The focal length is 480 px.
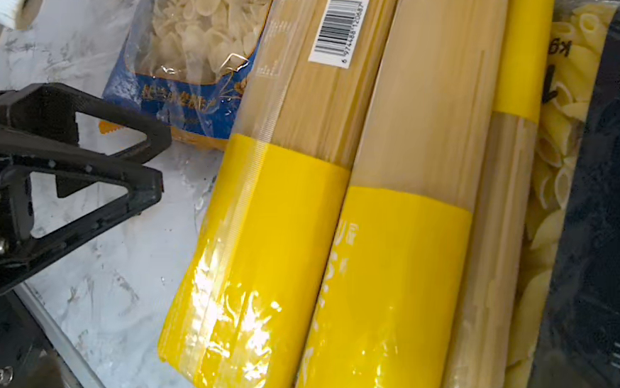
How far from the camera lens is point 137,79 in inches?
13.99

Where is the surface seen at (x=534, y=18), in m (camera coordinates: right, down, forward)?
(0.097, -0.072, 0.199)

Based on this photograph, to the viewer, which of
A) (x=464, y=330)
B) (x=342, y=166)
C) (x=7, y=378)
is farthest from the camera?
(x=7, y=378)

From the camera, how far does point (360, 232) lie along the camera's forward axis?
0.677ft

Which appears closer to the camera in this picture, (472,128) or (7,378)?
(472,128)

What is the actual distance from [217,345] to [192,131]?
14.2cm

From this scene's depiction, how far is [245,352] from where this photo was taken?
0.812 feet

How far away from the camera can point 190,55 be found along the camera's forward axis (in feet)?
1.11

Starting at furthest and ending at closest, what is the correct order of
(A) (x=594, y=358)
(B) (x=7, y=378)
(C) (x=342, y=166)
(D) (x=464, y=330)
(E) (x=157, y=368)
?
(B) (x=7, y=378) > (E) (x=157, y=368) > (C) (x=342, y=166) > (D) (x=464, y=330) > (A) (x=594, y=358)

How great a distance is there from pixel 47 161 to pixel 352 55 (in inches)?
5.92

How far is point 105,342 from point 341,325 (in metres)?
0.23

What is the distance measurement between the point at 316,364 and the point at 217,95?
0.18 metres

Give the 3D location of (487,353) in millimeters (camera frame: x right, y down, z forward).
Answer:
(66, 53, 191)

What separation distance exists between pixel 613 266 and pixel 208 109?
0.807 ft

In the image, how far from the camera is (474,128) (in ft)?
0.63

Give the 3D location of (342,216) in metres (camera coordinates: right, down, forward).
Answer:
(0.014, 0.008, 0.222)

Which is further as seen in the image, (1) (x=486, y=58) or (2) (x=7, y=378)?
(2) (x=7, y=378)

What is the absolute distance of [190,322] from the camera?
10.34 inches

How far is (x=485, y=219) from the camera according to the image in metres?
0.20

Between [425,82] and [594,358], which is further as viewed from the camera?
[425,82]

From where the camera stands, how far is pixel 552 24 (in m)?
0.22

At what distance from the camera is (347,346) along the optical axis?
0.663 ft

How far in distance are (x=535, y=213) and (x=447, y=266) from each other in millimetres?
46
